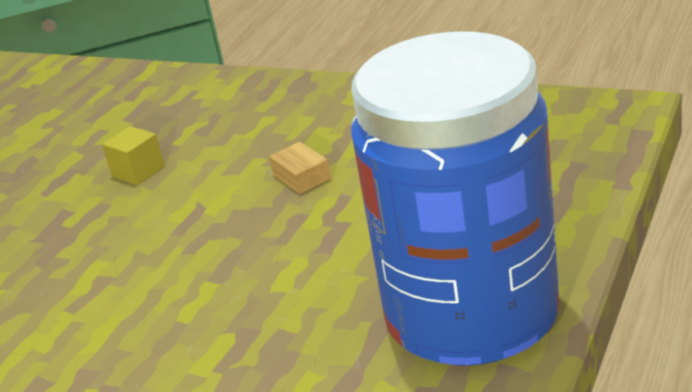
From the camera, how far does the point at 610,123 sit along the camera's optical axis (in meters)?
0.579

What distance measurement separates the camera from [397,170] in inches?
15.33

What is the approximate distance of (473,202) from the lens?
1.278ft

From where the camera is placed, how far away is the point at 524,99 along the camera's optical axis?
1.263ft

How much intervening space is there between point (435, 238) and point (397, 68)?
6.6 cm

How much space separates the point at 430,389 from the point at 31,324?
0.199 meters

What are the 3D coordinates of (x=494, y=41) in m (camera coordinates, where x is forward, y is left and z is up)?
(0.415, -0.057, 0.059)

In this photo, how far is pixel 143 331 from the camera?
0.493m

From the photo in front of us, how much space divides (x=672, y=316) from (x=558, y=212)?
4.326ft

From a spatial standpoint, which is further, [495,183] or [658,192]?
[658,192]

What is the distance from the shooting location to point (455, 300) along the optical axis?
0.415 metres

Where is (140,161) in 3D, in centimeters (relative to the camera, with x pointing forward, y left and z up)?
(60.1, 11.4, 1.9)

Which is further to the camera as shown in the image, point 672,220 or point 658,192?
point 672,220

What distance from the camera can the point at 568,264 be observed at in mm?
485

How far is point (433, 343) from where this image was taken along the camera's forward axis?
1.413 ft

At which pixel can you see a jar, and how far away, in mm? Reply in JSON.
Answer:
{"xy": [458, 195], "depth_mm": 388}

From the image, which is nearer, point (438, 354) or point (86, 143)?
point (438, 354)

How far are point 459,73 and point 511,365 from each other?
0.122m
